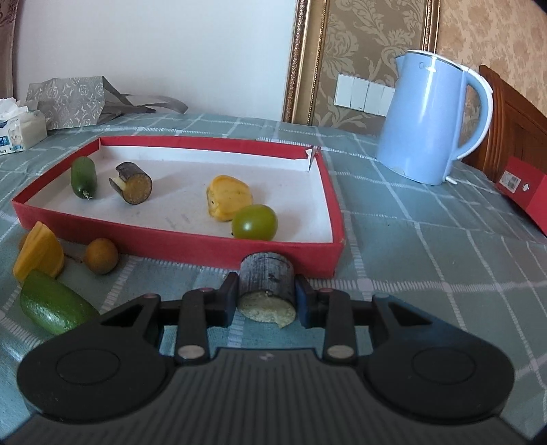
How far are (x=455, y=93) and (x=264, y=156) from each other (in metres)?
0.351

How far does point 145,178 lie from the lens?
226 millimetres

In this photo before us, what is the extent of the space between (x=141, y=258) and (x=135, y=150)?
20.9 centimetres

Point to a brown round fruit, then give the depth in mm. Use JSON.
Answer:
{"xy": [101, 256], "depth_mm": 151}

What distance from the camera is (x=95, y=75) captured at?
0.658 metres

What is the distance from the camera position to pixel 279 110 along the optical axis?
72.7 cm

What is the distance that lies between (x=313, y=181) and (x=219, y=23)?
63.2 cm

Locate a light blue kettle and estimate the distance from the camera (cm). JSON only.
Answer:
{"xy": [430, 119], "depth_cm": 34.2}

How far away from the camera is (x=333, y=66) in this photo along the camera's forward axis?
568mm

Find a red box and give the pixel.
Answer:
[523,191]

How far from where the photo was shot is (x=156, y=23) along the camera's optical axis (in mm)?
577

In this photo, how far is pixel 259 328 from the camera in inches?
5.64

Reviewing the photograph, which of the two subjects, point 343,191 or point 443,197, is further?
point 443,197

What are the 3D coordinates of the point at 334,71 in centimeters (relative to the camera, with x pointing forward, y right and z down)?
(57.4, 18.2, -37.9)

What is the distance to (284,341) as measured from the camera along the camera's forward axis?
136 millimetres

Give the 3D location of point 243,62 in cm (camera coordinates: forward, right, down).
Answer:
(65.2, -6.4, -45.3)

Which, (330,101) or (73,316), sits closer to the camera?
(73,316)

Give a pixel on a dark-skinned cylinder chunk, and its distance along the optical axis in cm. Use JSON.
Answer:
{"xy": [267, 277], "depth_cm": 12.5}

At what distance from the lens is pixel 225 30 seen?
599 mm

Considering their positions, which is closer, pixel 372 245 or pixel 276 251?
pixel 276 251

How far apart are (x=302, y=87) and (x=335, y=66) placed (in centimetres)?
10.9

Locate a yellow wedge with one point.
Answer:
[39,255]
